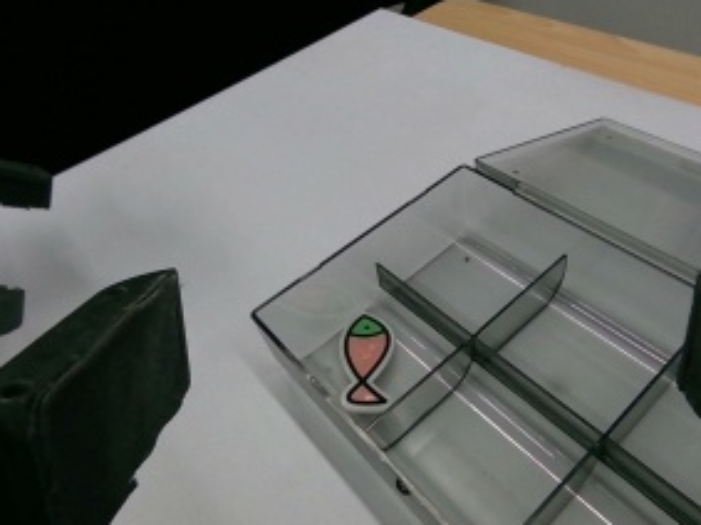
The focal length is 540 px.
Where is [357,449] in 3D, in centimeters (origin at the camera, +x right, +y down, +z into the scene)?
(0.3, 6.7, 19.5)

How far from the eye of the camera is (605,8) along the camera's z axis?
1275 mm

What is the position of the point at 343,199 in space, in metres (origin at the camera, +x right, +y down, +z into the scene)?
(-0.004, -0.038, 0.325)

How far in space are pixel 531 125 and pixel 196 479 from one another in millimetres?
278

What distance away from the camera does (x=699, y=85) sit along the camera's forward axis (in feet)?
1.204

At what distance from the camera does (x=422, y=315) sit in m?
0.239

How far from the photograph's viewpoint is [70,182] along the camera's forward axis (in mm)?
398

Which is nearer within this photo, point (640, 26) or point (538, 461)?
point (538, 461)

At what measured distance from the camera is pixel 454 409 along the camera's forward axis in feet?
0.709

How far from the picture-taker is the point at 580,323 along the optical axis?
23.2 cm

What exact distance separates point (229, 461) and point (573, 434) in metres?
0.135

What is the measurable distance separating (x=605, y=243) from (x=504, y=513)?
110 millimetres

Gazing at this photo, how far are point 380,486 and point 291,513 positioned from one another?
3.5 centimetres

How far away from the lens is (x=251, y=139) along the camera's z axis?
39.2cm

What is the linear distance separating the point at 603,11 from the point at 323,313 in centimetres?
138.2

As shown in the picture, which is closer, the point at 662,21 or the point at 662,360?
the point at 662,360

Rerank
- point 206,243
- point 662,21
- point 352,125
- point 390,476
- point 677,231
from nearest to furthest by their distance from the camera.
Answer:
point 390,476 < point 677,231 < point 206,243 < point 352,125 < point 662,21

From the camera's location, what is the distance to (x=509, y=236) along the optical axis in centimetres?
25.8

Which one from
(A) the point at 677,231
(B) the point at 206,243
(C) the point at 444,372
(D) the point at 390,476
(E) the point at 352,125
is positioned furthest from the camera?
(E) the point at 352,125

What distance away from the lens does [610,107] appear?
33.8cm

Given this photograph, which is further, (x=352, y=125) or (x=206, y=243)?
(x=352, y=125)

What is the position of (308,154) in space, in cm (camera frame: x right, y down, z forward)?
(-2.8, -7.3, 36.5)

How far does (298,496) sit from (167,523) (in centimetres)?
5.1
